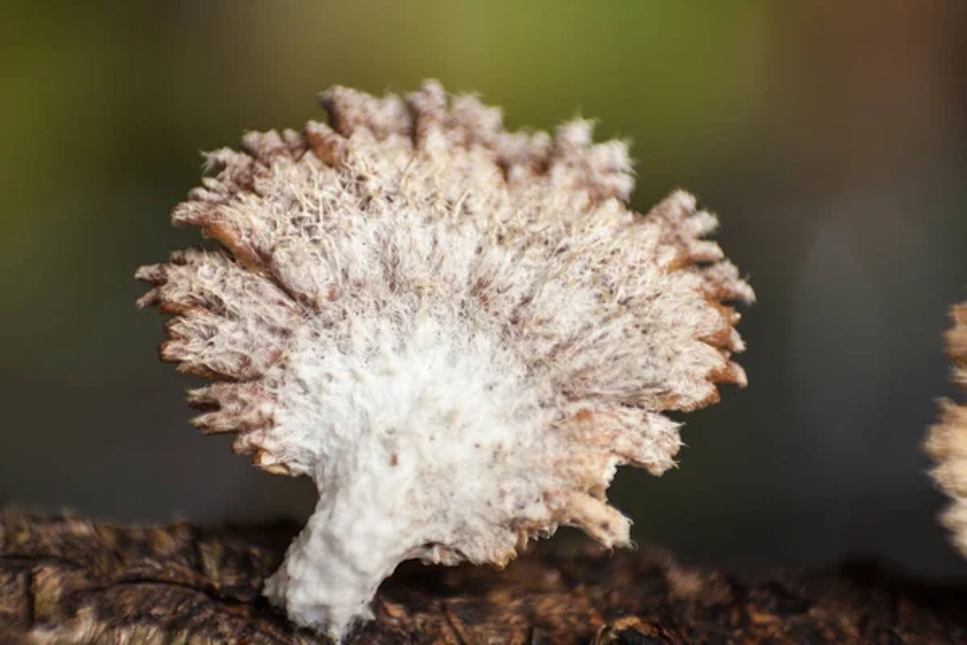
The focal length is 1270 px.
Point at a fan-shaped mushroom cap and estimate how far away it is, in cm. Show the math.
Location: (442, 329)
Opposite edges: (142, 305), (737, 339)
Apparent size = sqrt((737 - 142)^2 + (339 - 305)^2) = 596 px
True size: about 2.4 cm
Distance = focal length * true size / apparent size = 1270 * 2.4 / 596 = 5.1 cm
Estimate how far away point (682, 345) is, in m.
0.05
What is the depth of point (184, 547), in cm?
5.4
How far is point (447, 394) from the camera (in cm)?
5.1
